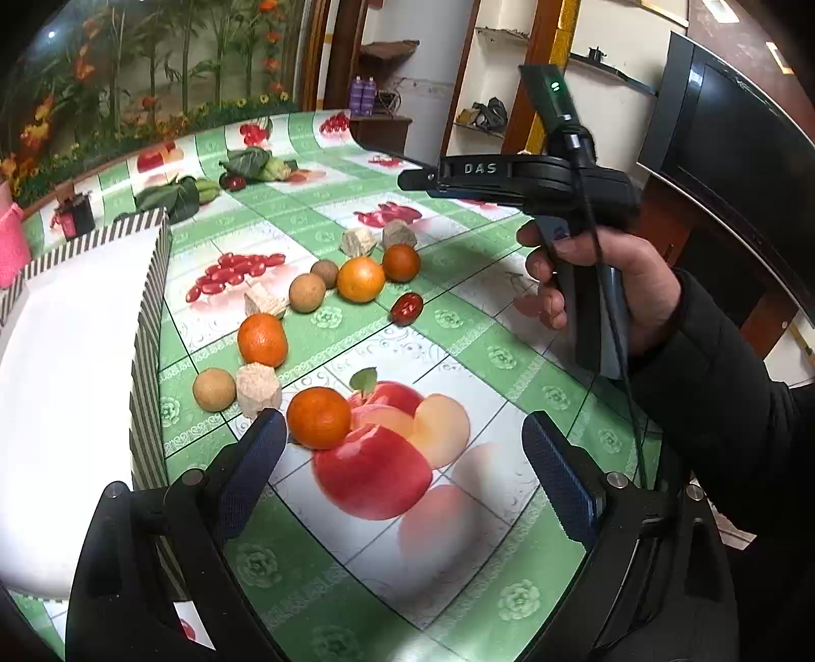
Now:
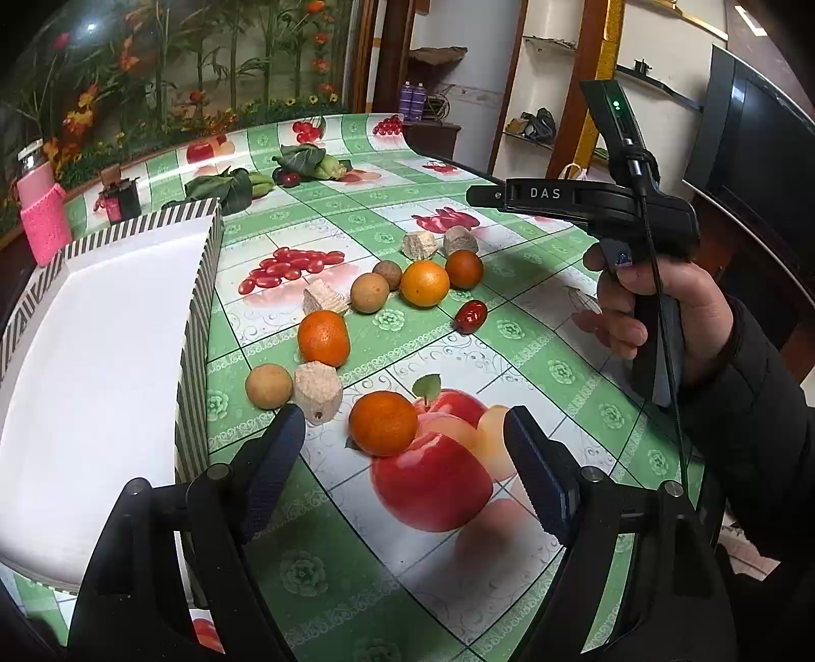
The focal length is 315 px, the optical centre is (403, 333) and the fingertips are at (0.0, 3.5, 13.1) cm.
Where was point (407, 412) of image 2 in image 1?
[338, 406]
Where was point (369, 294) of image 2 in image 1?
[306, 294]
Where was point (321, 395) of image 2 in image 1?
[260, 395]
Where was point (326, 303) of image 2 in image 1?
[264, 305]
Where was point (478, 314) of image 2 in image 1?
[413, 306]
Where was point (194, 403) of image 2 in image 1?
[146, 411]
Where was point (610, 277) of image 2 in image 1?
[547, 252]
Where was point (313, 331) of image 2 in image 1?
[250, 334]
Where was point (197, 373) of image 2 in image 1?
[149, 382]
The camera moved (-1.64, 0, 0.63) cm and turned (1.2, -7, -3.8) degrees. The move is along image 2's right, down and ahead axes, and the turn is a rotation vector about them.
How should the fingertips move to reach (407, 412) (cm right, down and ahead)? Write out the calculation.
Match in image 1: (338, 406)
Lens distortion: small
Without the rotation = (338, 406) rotated by (-1.2, 7, 3.8) degrees = (372, 408)
Shift in x = 372 - 407 = -35 px
Pixels from centre = 372 - 403 = -31 px
Depth = (focal length · move right - pixels from centre · move ahead) / shift = (315 · (-1.64) - (-31) · 0.63) / (-35) = (-516.6 - (-19.53)) / (-35) = -497.07 / (-35) = 14.2 cm
Right of the camera = (x - centre x) · depth / focal length = (407 - 403) · 14.2 / 315 = 0.2 cm
Down from the camera = (y - centre y) · depth / focal length = (412 - 333) · 14.2 / 315 = 3.6 cm
Offset = (right, down, depth) - fingertips = (0.2, 3.6, 14.2) - (0.0, 3.5, 13.1) = (0.2, 0.1, 1.1) cm
Would the fingertips close on that exact spot? maybe
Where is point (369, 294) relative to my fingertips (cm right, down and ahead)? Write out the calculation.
Match in image 1: (306, 294)
Lens distortion: too large to triangulate
Depth ≈ 20.2 cm
Right of the camera = (x - centre x) · depth / focal length = (369 - 403) · 20.2 / 315 = -2.2 cm
Down from the camera = (y - centre y) · depth / focal length = (294 - 333) · 20.2 / 315 = -2.5 cm
Offset = (right, down, depth) - fingertips = (-2.2, -2.5, 20.2) - (0.0, 3.5, 13.1) = (-2.2, -6.0, 7.1) cm
Would the fingertips close on that exact spot? no
